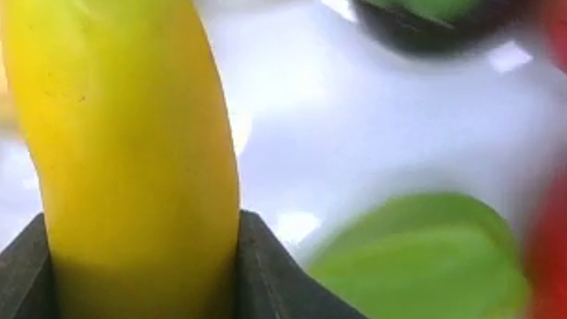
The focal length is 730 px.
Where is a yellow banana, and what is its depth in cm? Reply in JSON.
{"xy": [113, 75], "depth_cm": 9.6}
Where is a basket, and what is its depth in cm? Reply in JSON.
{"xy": [345, 125], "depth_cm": 28.1}
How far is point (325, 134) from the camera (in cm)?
28.4
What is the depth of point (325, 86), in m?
0.282
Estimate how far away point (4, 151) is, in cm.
32.4
